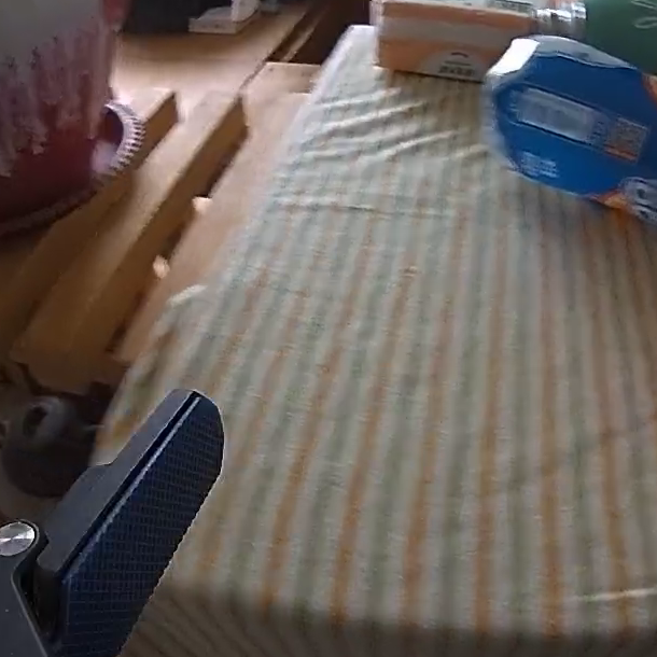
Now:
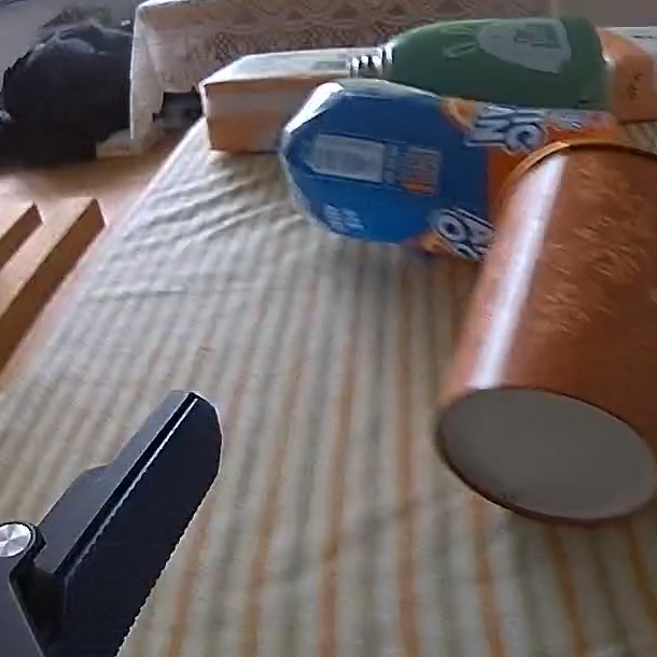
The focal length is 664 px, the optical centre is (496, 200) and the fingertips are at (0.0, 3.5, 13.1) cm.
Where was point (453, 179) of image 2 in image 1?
[654, 153]
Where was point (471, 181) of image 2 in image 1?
out of view
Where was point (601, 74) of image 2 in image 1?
out of view
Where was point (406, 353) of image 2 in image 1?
[593, 297]
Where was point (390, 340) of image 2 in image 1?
[578, 283]
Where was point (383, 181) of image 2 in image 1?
[589, 142]
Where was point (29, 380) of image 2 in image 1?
[227, 283]
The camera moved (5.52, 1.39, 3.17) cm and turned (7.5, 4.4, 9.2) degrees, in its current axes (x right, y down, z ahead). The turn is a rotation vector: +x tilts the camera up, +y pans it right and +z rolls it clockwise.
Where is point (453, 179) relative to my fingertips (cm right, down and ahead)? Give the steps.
Same point in image 1: (654, 153)
Lens distortion: small
With the camera's turn undone = (654, 153) rotated by (-7.5, -4.4, -9.2) degrees = (598, 220)
Shift in x = 598 − 453 = 145 px
Pixels from centre = 598 − 496 = 102 px
Depth = (focal length × move right − pixels from centre × move ahead) ÷ shift = (664 × 5.52 − 102 × 3.17) ÷ 145 = (3665.28 − 323.34) ÷ 145 = 3341.94 ÷ 145 = 23.0 cm
Right of the camera = (x − centre x) × depth ÷ focal length = (453 − 496) × 23.0 ÷ 664 = -1.5 cm
Down from the camera = (y − centre y) × depth ÷ focal length = (179 − 200) × 23.0 ÷ 664 = -0.7 cm
From the fingertips = (right, down, depth) − fingertips = (-1.5, -0.7, 23.0) − (0.0, 3.5, 13.1) = (-1.5, -4.2, 9.9) cm
Between the fingers? no
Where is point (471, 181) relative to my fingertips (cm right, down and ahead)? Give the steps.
Same point in image 1: out of view, so can't triangulate
Estimated depth ≈ 22.1 cm
Right of the camera = (x − centre x) × depth ÷ focal length = (471 − 496) × 22.1 ÷ 664 = -0.8 cm
Down from the camera = (y − centre y) × depth ÷ focal length = (181 − 200) × 22.1 ÷ 664 = -0.6 cm
From the fingertips = (right, down, depth) − fingertips = (-0.8, -0.6, 22.1) − (0.0, 3.5, 13.1) = (-0.8, -4.1, 9.0) cm
Between the fingers? no
